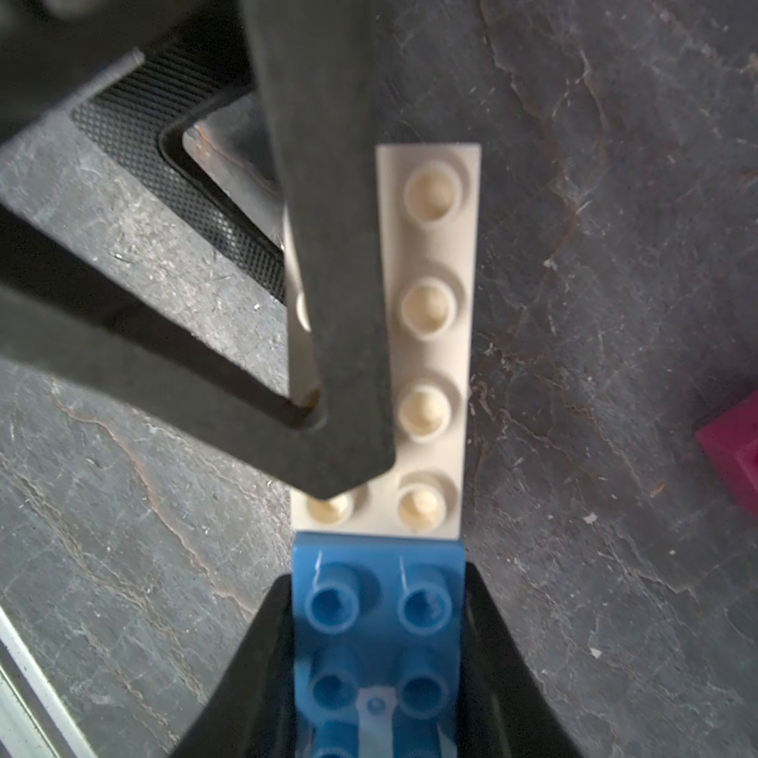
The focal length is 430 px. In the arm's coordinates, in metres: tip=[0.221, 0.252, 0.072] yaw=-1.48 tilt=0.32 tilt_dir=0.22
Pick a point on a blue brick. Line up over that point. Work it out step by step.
Blue brick: pixel (378, 631)
Going straight down, the gripper lands at: (368, 608)
Error right in the image ≈ 0.002 m
Error up in the image ≈ 0.011 m (measured in the arm's xy plane; from this camera angle, the point appears below the landing spot)
Image right, in the arm's axes = (cos(yaw), sin(yaw)) = (cos(-1.48), sin(-1.48)) = (0.091, -0.996)
Image up, in the arm's axes = (-sin(yaw), cos(yaw)) = (0.996, 0.091)
Move = error right · image right + error up · image up = 0.002 · (0.091, -0.996) + 0.011 · (0.996, 0.091) = (0.011, -0.001) m
Target = tip + move = (0.221, 0.252) + (0.011, -0.001) = (0.232, 0.251) m
Distance to move = √(0.011² + (-0.001)²) = 0.011 m
Lined up already (within 0.02 m)? 0.011 < 0.02, so yes
